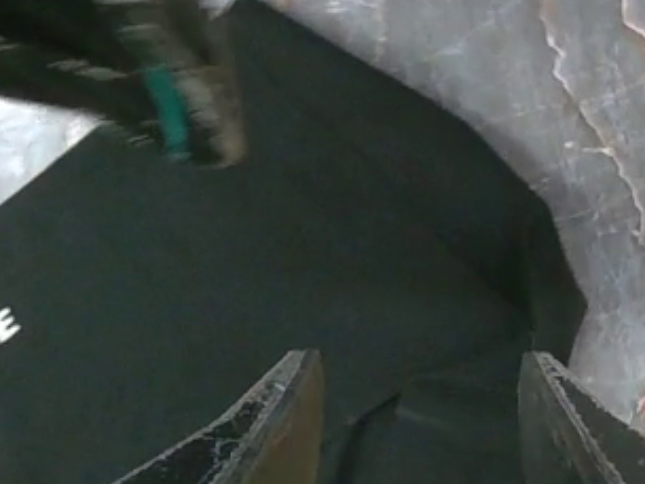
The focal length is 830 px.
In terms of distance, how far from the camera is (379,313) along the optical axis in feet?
0.72

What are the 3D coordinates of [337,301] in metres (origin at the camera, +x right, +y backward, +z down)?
(0.004, -0.225, 0.016)

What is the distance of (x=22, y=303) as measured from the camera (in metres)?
0.26

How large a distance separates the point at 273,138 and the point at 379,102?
3.2 centimetres

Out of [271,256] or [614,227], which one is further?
[271,256]

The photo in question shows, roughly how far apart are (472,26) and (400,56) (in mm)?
21

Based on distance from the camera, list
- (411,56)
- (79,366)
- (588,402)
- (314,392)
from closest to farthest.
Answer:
(588,402), (314,392), (411,56), (79,366)

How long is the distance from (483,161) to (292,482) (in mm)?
115

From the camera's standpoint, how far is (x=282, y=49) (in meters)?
0.23

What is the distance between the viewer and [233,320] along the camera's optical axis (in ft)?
0.77

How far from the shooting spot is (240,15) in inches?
9.21

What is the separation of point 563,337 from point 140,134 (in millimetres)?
111

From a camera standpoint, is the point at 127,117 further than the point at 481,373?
No

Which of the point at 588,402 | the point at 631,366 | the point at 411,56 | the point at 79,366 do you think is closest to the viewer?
the point at 588,402

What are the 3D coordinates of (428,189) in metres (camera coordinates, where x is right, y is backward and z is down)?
(0.028, -0.214, -0.014)

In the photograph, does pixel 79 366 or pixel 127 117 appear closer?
pixel 127 117

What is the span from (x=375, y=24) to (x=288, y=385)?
13.2cm

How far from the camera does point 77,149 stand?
0.832 ft

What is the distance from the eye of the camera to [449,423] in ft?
0.70

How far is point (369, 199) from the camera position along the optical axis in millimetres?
222

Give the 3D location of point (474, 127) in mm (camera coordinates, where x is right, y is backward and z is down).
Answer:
(41, -218, -30)

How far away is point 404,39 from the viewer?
225mm

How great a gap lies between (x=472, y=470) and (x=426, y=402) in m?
0.02
